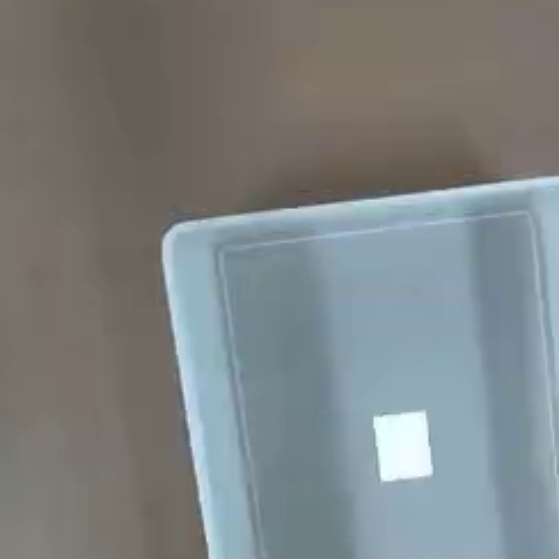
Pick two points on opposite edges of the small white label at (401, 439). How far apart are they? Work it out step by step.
Physical size ≈ 4.6 cm
Opposite edges: (399, 413), (406, 479)
Size in the image = √((406 - 399)² + (479 - 413)²) = 66 px
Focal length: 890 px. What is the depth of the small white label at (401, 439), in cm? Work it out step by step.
Depth = focal length · physical size / size in the image = 890 · 4.6 / 66 = 62.0 cm
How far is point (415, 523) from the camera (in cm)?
61.0
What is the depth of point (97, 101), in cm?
57.8
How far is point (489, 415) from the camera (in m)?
0.599
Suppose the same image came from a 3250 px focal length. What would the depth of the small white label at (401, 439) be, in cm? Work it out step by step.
Depth = focal length · physical size / size in the image = 3250 · 4.6 / 66 = 226.5 cm
